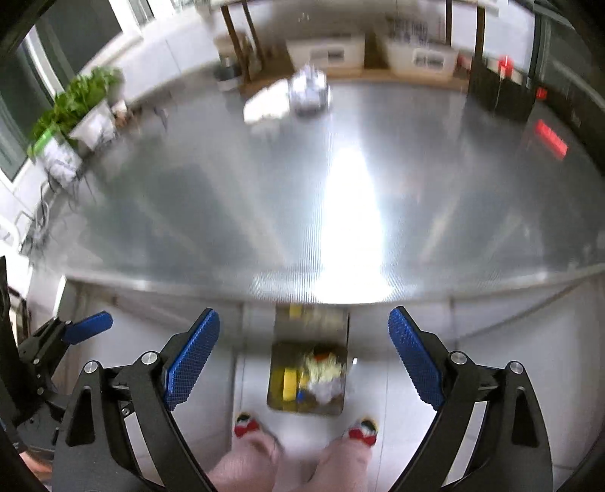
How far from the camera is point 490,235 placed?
144 mm

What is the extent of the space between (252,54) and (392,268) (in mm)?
539

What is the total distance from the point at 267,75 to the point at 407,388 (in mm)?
1068

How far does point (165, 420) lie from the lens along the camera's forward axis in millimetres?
43

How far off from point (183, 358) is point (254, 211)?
0.470 feet

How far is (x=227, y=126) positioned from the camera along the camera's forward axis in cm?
28.5

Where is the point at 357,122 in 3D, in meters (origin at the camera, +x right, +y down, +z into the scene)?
(0.065, -0.146, 0.236)

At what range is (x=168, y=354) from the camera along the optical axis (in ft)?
0.239

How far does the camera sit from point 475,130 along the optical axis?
206mm

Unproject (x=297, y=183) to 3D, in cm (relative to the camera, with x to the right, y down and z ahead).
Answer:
(-0.4, -5.9, 20.3)

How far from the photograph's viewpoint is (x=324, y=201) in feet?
0.614

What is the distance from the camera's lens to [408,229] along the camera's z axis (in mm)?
161

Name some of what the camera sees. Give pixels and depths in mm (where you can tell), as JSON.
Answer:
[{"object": "potted plant", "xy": [76, 109]}, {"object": "paper", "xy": [265, 102], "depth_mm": 279}, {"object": "foil", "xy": [308, 91], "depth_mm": 232}]

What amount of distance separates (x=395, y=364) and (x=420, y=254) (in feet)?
2.680

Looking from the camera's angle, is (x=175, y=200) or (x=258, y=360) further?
(x=258, y=360)

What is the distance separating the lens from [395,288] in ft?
0.470

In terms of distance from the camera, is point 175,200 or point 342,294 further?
point 175,200

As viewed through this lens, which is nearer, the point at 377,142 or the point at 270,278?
the point at 270,278
